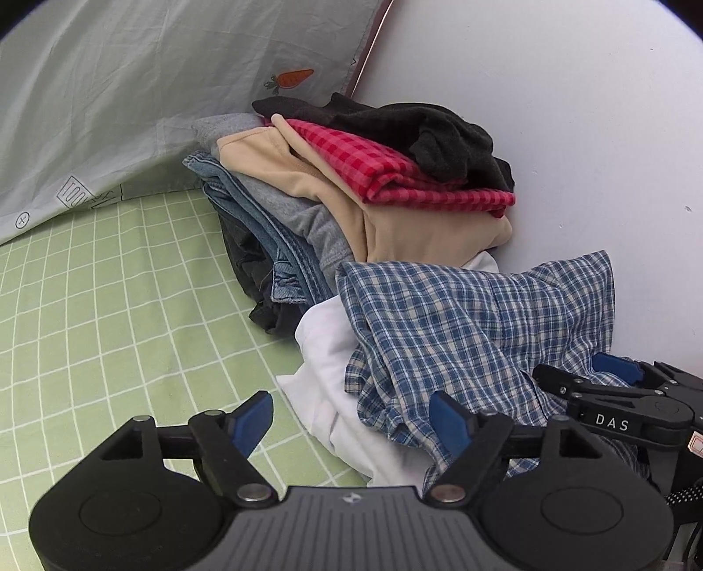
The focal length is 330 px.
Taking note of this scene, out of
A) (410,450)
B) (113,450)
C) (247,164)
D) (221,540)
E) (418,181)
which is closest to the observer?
(221,540)

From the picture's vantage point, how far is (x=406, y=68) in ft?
1.19

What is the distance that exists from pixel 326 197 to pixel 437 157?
0.284 ft

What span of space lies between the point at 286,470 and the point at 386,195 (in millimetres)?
209

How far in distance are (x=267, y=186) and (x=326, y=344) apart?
0.15 m

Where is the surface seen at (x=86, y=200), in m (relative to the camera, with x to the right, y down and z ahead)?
(-0.364, -0.159, 0.320)

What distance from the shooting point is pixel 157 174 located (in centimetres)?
36.9

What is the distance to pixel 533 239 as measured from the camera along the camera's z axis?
297mm

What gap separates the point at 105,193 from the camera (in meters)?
0.34

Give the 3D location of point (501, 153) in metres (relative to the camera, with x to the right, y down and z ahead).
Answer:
(0.165, -0.179, 0.300)

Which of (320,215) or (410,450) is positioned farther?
(320,215)

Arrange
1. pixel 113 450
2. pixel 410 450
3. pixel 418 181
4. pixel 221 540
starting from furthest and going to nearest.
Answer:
pixel 418 181 > pixel 410 450 > pixel 113 450 > pixel 221 540

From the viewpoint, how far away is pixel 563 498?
0.05 meters

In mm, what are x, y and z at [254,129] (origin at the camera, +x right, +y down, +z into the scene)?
(-92, -179, 268)

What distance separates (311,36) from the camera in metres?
0.31

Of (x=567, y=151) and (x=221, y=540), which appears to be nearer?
(x=221, y=540)

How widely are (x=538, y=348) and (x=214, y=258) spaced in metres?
0.34

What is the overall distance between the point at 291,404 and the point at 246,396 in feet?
0.12

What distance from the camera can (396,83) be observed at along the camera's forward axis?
384mm

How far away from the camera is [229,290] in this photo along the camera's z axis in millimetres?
325

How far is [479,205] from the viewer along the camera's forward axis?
0.798 feet

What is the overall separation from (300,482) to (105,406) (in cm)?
17.3
